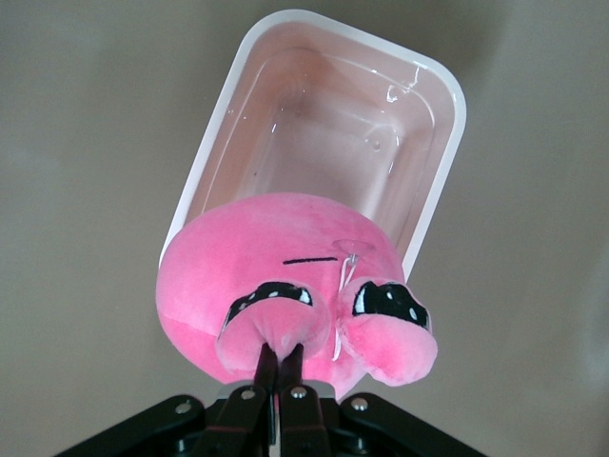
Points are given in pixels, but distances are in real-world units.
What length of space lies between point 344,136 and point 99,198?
343mm

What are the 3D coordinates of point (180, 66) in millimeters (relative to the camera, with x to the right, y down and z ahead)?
(-170, -220, 492)

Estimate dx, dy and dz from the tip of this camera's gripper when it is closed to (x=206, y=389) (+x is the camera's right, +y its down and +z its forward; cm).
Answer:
(-12.8, 16.1, 34.1)

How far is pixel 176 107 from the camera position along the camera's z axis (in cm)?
49.4

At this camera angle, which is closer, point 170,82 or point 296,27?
point 296,27

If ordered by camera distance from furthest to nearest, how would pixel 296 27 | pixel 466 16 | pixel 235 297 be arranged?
pixel 466 16, pixel 296 27, pixel 235 297

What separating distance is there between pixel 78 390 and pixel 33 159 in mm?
323

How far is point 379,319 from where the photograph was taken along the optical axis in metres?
0.17

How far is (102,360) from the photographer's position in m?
0.50

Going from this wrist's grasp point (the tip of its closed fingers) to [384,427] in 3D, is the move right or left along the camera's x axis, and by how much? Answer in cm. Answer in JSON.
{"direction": "right", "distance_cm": 3.2}

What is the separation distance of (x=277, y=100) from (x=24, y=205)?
1.224 ft

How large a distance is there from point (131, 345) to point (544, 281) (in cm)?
57.6

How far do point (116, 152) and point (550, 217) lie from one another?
599mm

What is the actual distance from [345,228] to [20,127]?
51.5 centimetres

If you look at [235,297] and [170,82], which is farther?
[170,82]

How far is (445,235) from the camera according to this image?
501 mm

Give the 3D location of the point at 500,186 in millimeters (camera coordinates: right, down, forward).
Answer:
(264, -60, 499)

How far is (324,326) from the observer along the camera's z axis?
164 millimetres

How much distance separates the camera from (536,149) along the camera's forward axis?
1.634 feet

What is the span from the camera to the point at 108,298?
501mm

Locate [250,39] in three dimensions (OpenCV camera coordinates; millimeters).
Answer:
(-54, -185, 355)

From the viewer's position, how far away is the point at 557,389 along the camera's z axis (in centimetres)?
50.8

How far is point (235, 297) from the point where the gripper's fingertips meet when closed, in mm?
48

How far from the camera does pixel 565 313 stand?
1.657ft

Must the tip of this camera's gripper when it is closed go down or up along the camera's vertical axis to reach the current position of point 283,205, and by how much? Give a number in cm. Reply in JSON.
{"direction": "up", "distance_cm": 7.5}

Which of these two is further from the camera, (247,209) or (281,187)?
(281,187)

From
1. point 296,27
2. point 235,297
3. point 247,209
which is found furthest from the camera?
point 296,27
